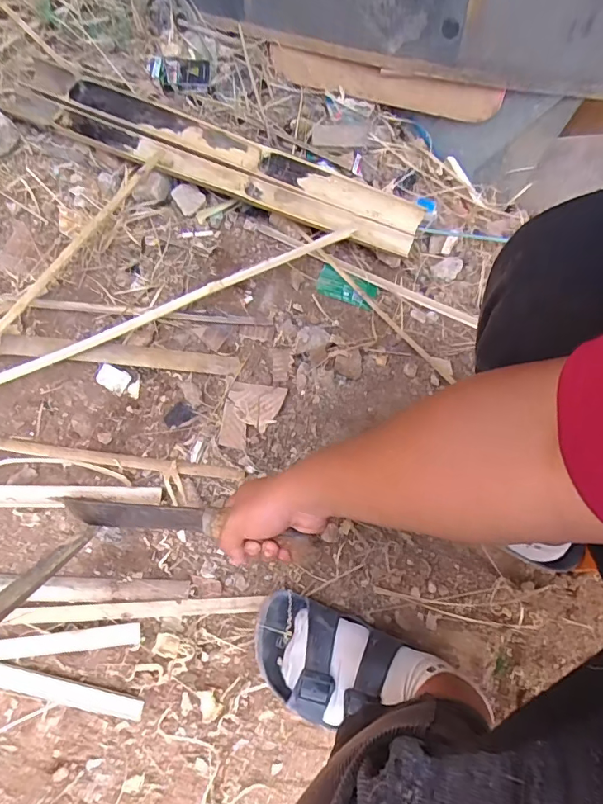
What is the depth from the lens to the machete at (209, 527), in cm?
52.2
